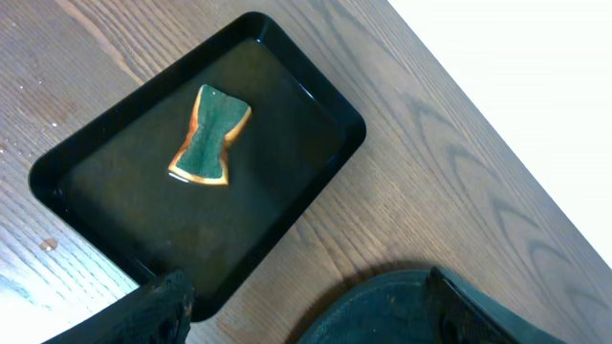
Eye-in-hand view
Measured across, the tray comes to 196 mm.
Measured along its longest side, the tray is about 276 mm.
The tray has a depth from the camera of 294 mm.
